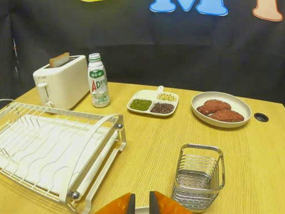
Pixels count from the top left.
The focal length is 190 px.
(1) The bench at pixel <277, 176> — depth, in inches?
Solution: 12.4 inches
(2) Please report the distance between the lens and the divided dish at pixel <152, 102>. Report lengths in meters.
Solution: 0.629 meters
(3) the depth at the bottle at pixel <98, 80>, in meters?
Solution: 0.565 meters
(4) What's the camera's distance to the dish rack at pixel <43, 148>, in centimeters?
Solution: 42.6 centimeters
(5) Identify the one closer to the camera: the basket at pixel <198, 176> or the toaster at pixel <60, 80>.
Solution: The basket
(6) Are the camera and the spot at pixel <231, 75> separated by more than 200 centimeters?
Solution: No
